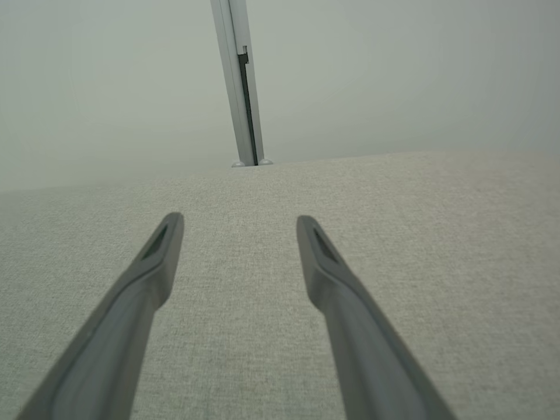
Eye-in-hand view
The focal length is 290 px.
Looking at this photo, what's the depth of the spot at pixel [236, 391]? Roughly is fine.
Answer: about 0.16 metres
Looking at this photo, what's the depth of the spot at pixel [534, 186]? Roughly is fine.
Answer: about 0.32 metres
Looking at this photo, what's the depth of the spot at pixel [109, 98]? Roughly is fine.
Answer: about 0.64 metres
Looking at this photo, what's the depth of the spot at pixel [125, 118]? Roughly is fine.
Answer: about 0.66 metres
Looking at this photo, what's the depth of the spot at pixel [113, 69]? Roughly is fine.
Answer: about 0.60 metres
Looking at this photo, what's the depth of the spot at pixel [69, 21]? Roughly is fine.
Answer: about 0.55 metres
